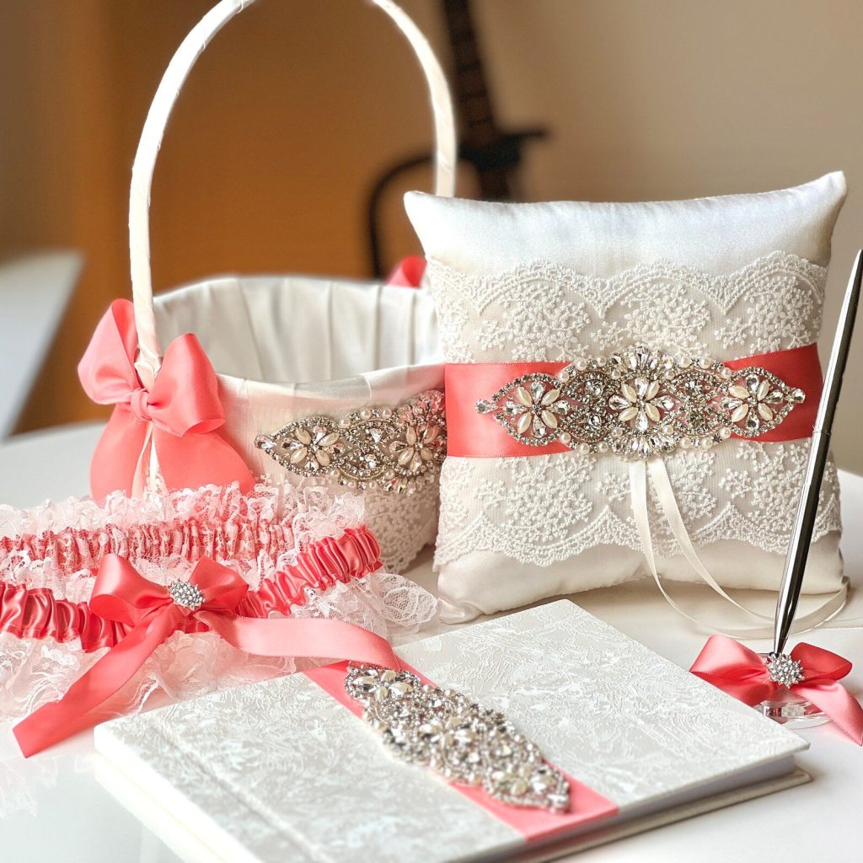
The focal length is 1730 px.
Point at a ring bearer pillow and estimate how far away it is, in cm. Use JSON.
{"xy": [630, 393], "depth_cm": 75.1}
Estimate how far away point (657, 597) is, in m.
0.793
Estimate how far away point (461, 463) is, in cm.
75.8
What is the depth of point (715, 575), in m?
0.777
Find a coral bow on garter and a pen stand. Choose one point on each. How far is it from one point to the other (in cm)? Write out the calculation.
Coral bow on garter: at (184, 616), depth ~ 69.8 cm
Pen stand: at (790, 708), depth ~ 69.2 cm
Gap in the image plane ~ 24.6 cm
Depth gap = 69.8 - 69.2 = 0.6 cm
Straight-line distance = sqrt(gap in the image plane**2 + depth gap**2) = sqrt(24.6**2 + 0.6**2) = 24.6 cm
